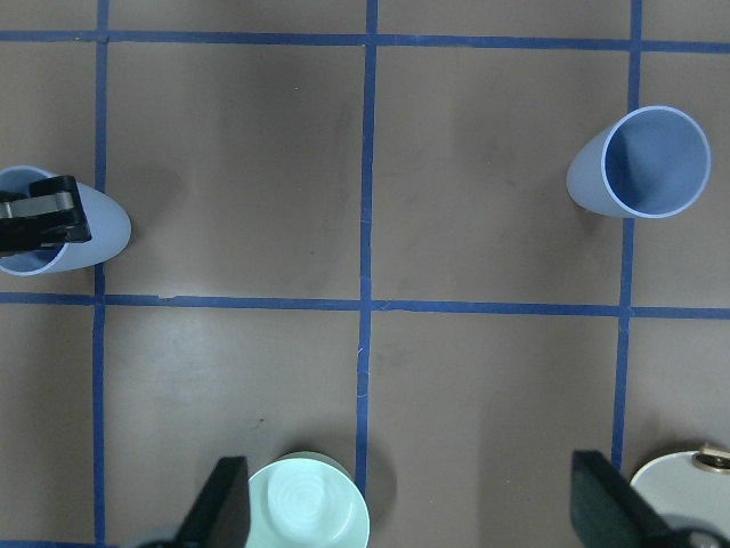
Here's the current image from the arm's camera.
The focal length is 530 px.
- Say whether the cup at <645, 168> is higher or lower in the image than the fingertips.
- The cup at <645, 168> is higher in the image.
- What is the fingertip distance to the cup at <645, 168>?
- 394 mm away.
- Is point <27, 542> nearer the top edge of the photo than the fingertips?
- No.
